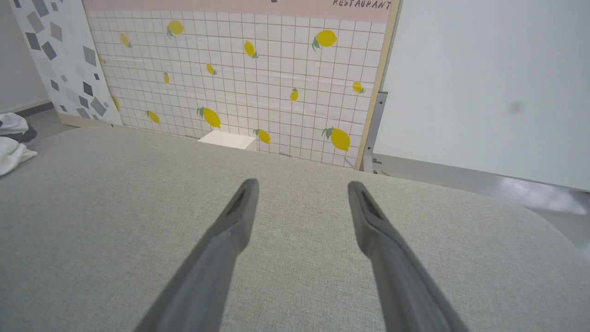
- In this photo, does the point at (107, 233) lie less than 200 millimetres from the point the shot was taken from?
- nope
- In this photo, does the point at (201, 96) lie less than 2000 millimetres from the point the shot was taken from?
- yep
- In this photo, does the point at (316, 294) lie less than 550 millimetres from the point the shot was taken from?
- yep
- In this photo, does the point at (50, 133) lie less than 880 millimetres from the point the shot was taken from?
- nope
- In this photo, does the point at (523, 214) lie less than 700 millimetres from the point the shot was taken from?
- yep
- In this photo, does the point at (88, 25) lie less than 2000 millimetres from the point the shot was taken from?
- yep
